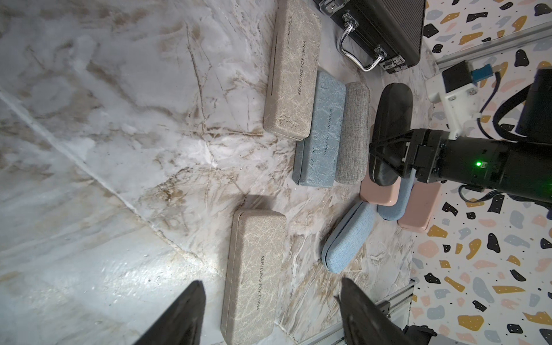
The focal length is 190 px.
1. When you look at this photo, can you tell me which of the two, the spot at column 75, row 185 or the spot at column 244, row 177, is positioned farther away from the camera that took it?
The spot at column 244, row 177
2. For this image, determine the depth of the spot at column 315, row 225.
~13.9 inches
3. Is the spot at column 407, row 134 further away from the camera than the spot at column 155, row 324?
Yes
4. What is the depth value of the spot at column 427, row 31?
~23.0 inches
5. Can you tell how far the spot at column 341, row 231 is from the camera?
~14.4 inches
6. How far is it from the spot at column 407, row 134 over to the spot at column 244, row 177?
~9.4 inches
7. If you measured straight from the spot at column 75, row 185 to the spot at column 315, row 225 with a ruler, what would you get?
~12.6 inches
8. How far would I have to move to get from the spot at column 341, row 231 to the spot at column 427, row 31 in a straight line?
~25.5 inches
